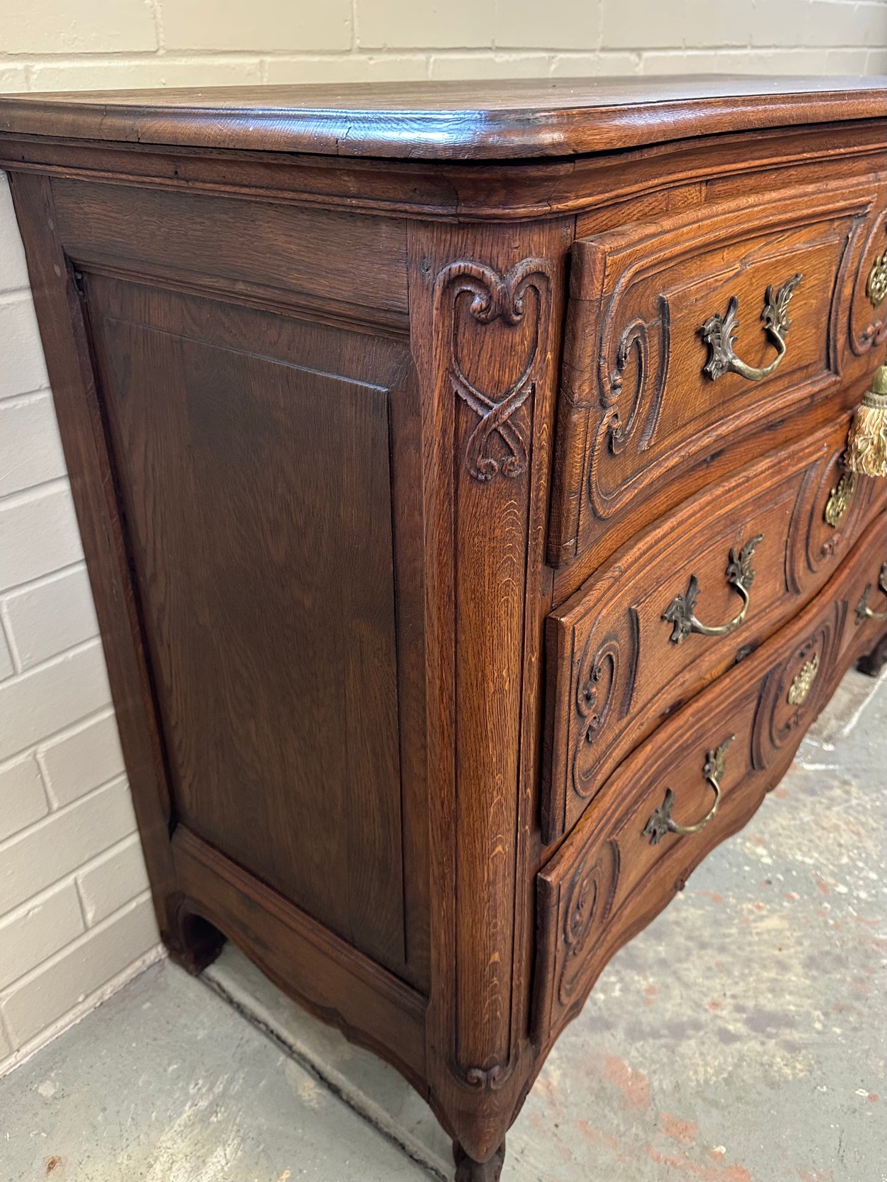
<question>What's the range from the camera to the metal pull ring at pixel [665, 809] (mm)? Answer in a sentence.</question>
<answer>It's roughly 1211 millimeters from the lens.</answer>
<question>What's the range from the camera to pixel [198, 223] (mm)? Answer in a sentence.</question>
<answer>It's roughly 906 millimeters from the lens.</answer>
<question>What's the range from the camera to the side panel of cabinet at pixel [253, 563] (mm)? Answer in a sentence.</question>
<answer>It's roughly 1039 millimeters from the lens.</answer>
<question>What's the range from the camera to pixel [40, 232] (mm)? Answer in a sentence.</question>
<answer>It's roughly 1035 millimeters from the lens.</answer>
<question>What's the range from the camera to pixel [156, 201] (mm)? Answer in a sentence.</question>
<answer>It's roughly 928 millimeters from the lens.</answer>
